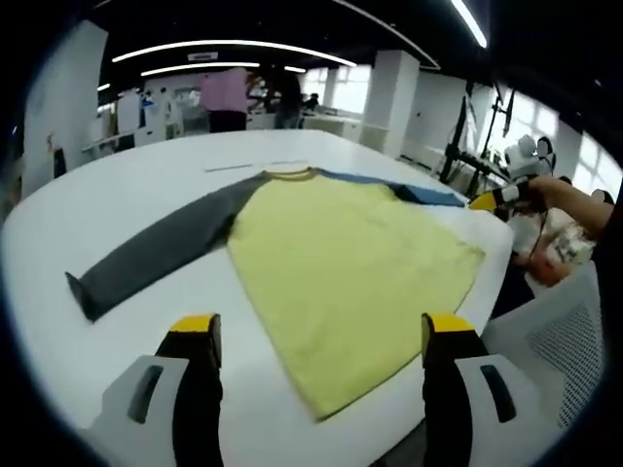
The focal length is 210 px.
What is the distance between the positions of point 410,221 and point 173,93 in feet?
21.52

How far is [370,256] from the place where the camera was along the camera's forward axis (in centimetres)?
25.6

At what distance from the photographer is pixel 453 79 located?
10.241 ft

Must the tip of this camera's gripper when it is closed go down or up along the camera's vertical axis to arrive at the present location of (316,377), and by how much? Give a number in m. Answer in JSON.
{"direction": "down", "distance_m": 0.062}

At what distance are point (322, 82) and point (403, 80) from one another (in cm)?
281.0

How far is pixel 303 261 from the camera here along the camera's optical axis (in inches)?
9.15

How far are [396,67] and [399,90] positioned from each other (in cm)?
57.2

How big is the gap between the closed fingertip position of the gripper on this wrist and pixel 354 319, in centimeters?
7.1

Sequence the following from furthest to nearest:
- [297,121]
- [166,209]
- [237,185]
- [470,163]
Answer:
1. [297,121]
2. [470,163]
3. [237,185]
4. [166,209]

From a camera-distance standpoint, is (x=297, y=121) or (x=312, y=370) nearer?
(x=312, y=370)

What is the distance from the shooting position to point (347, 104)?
4777 millimetres

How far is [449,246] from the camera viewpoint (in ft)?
0.99

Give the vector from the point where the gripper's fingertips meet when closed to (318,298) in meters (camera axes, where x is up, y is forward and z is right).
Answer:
(-0.016, 0.068, 0.001)

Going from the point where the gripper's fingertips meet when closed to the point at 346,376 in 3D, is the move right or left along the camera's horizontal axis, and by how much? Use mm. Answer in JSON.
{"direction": "right", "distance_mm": 22}

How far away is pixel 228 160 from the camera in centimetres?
50.7

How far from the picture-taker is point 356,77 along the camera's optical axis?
4.30m

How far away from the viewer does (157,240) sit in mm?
213

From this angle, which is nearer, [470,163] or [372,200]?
[372,200]

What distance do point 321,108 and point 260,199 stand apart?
4656 mm

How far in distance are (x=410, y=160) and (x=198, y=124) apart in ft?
15.24

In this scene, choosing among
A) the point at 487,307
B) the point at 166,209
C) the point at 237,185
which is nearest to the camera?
the point at 487,307

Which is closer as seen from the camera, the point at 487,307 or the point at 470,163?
the point at 487,307

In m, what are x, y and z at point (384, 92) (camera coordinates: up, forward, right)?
(2.962, 3.643, 1.381)

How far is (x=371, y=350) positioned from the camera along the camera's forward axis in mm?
151

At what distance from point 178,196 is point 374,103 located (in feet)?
15.67

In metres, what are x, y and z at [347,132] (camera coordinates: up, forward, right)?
(1.476, 2.919, 0.406)

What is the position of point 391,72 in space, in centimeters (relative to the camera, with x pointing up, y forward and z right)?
(338.0, 332.4, 153.8)
